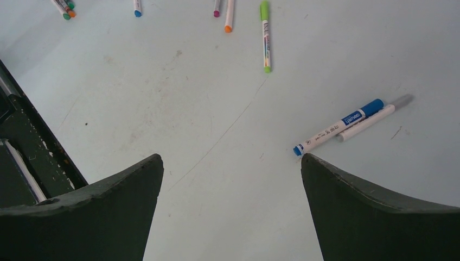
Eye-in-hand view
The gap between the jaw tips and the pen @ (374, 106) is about 279 millimeters.
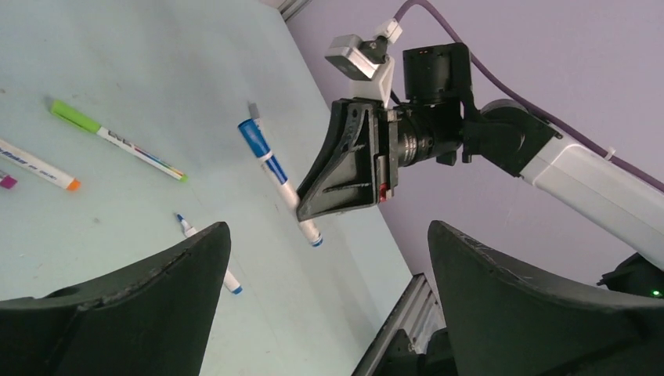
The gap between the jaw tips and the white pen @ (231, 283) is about 278 millimeters.
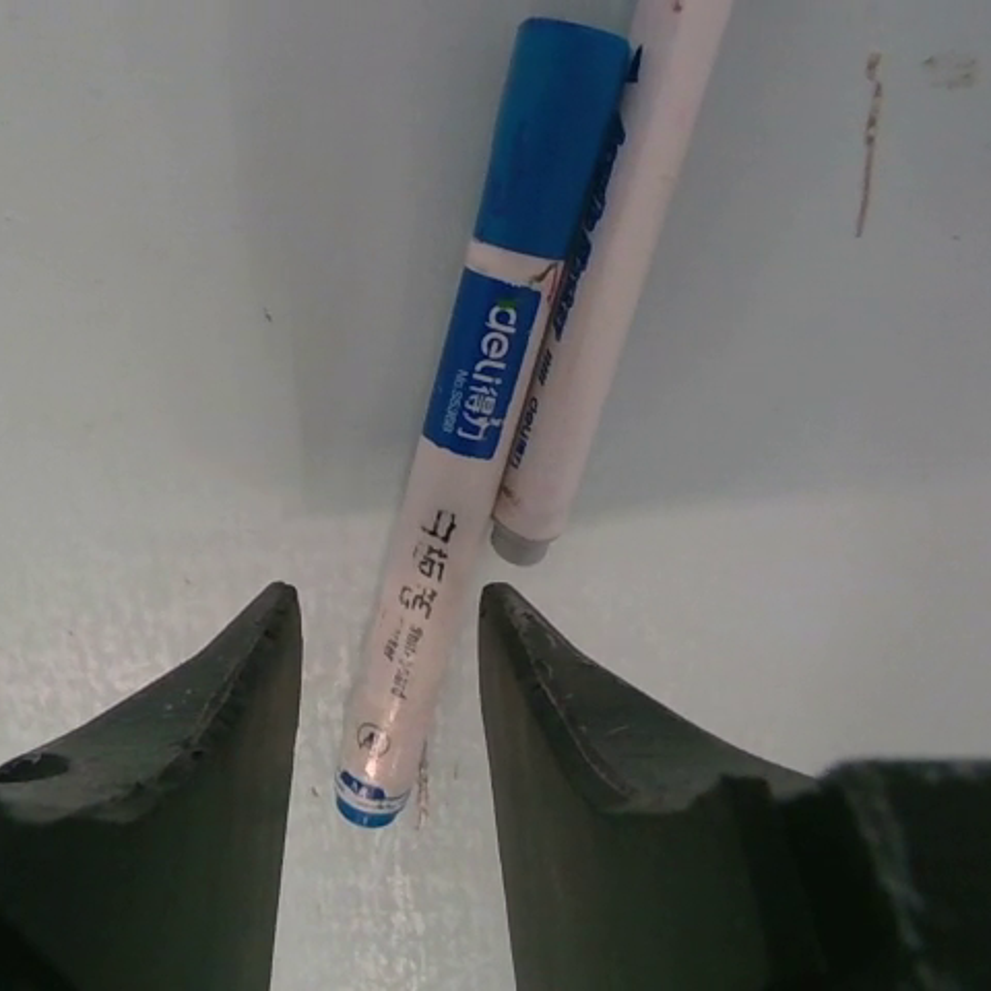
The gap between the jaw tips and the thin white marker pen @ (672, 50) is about 93 millimeters.
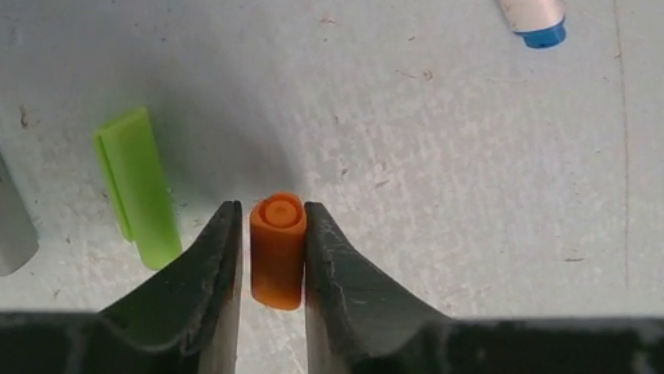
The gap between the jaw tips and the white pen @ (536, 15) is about 81 millimeters.
